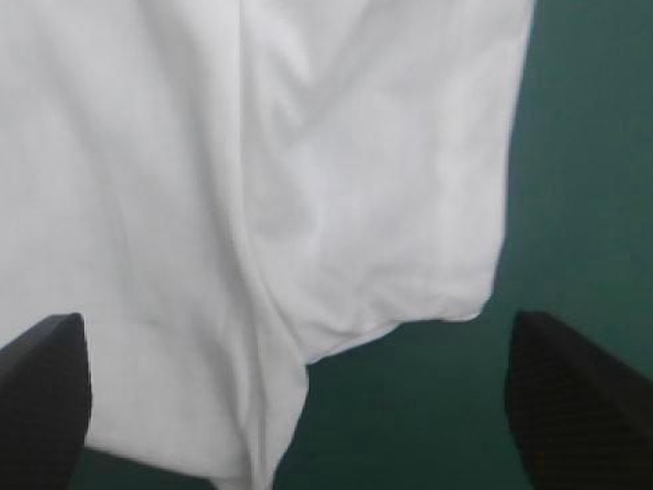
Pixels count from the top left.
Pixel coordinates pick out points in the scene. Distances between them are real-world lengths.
1. Give me the direct distance from pixel (356, 162) to pixel (431, 247). Reply in plain English.
My estimate is 3.7 cm.
2. Need depth of pixel (356, 162) from the camera. Reply in plain English.
Looks like 21.4 cm.
3. What distance separates pixel (586, 135) from the camera? Reply in plain English.
It's 21.3 cm away.
4. Estimate the distance that separates pixel (608, 133) and pixel (456, 222). Reply in plain English.
Straight line: 5.4 cm.
5. Pixel (216, 123) and pixel (355, 475): which is further from the camera? Reply in plain English.
Probably pixel (355, 475).
6. What's the distance from my viewpoint to pixel (431, 247)? Reply in plain English.
Approximately 22.0 cm.
7. how far is it pixel (216, 123) to pixel (355, 475)
Reply in plain English.
13.0 cm
8. Is pixel (456, 222) more distant from the camera than 10 cm? Yes or no?
yes
